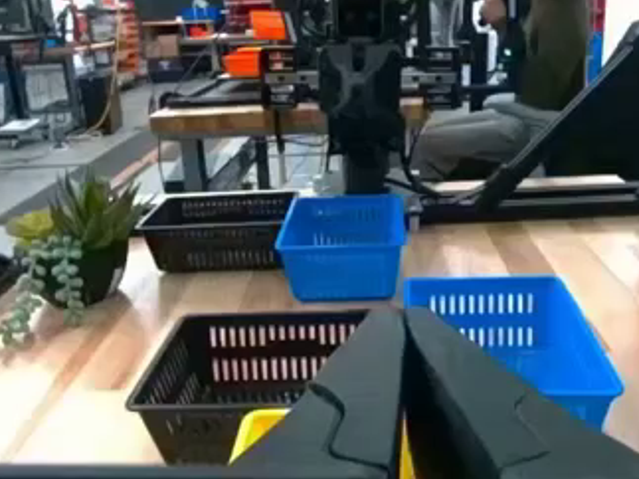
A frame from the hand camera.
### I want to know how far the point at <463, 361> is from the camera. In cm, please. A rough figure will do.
It's roughly 8cm from the lens.

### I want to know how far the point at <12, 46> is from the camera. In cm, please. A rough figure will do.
It's roughly 434cm from the lens.

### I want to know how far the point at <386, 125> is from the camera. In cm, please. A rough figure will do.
It's roughly 72cm from the lens.

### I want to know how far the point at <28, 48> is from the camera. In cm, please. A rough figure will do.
It's roughly 440cm from the lens.

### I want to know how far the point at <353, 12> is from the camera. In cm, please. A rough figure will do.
It's roughly 60cm from the lens.

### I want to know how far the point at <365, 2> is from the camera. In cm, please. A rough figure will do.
It's roughly 59cm from the lens.

